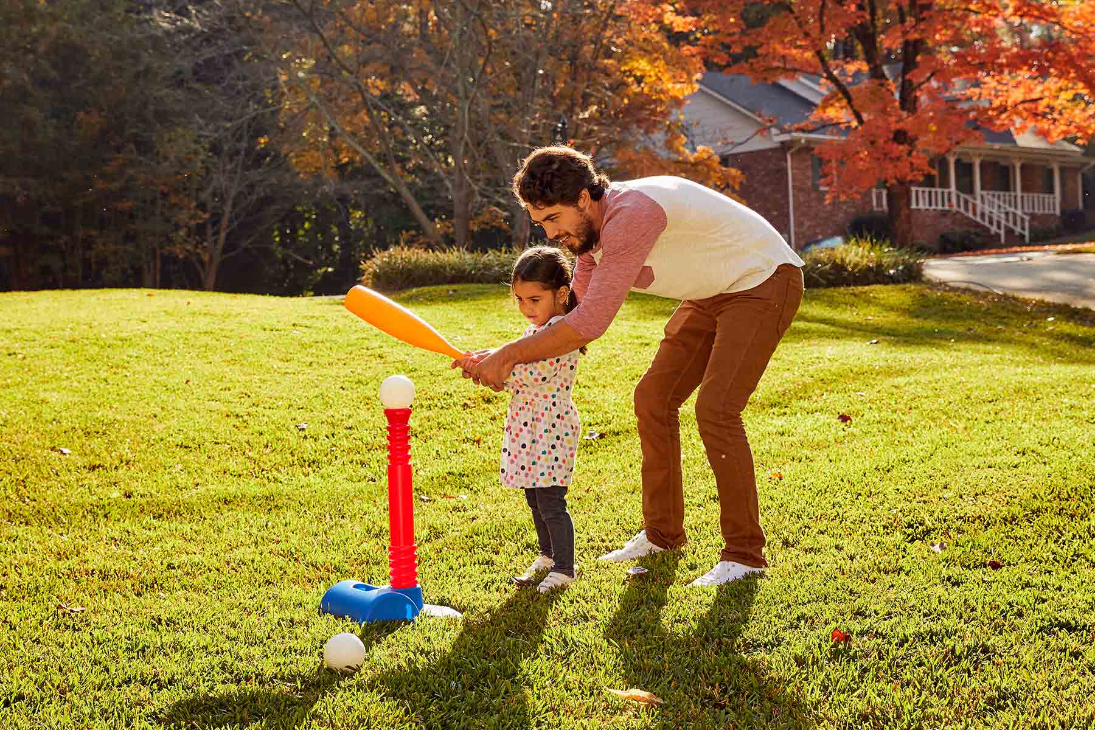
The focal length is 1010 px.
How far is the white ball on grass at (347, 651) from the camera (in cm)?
325.2
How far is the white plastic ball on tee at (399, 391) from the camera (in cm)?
343.6
